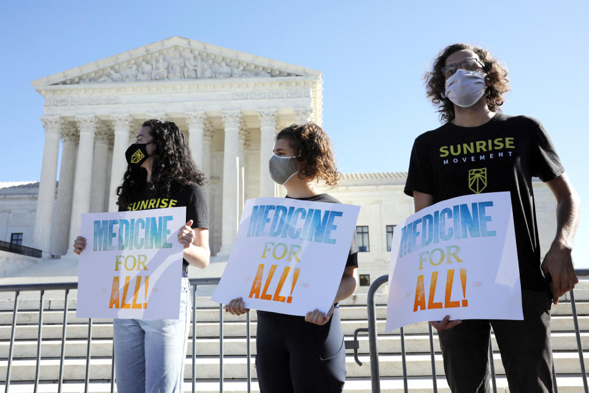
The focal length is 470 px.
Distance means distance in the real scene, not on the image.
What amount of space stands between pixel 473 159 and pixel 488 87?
2.54 ft

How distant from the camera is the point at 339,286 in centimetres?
299

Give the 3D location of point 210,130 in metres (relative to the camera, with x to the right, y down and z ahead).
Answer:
(-6.33, -4.99, 35.59)

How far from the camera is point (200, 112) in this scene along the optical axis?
3328 centimetres

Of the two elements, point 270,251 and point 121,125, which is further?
point 121,125

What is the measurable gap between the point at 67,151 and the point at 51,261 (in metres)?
9.27

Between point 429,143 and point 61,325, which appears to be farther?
point 61,325

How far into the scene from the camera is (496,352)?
843 cm

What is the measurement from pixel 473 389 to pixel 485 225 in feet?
3.23

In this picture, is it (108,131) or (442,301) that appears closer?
(442,301)

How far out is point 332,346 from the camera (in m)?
2.81

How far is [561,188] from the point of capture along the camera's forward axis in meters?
2.93

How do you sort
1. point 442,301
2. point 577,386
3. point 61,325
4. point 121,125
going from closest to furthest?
point 442,301 < point 577,386 < point 61,325 < point 121,125

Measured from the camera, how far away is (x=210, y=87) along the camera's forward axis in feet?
111

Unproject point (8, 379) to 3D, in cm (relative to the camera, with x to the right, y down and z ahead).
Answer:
(-299, 191, 492)

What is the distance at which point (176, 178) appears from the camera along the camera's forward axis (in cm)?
369

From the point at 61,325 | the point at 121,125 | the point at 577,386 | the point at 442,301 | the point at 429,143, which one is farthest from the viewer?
the point at 121,125

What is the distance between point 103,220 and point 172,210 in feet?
2.18

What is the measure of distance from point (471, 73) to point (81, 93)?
117 ft

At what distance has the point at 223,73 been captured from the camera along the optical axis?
34438 mm

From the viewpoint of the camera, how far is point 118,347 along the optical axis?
339 centimetres

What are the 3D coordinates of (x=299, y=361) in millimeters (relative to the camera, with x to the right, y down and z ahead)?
(27, 958, 2738)

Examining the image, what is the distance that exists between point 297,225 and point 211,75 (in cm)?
3315
